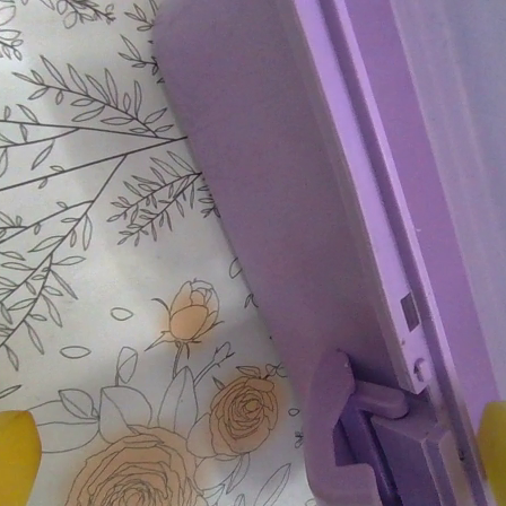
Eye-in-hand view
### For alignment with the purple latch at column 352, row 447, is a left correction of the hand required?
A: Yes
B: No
B

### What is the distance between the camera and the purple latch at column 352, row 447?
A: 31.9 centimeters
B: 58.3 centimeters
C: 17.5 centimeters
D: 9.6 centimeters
D

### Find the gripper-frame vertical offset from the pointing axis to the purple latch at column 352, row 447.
0.5 centimeters down

